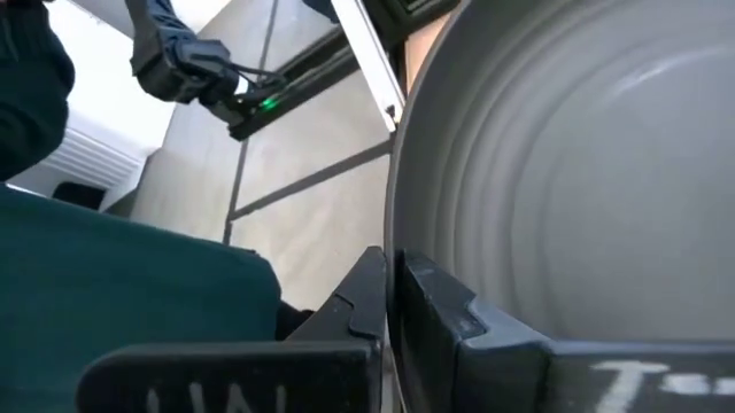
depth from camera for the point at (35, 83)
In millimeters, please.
438 millimeters or so.
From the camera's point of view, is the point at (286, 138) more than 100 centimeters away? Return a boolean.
true
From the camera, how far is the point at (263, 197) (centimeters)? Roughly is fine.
It's roughly 216 centimeters from the lens.
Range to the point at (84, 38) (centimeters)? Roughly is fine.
It's about 346 centimeters away.
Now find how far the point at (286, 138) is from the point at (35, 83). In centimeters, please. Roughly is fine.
Approximately 183 centimeters.
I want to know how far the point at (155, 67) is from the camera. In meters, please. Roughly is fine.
About 0.43 meters from the camera.
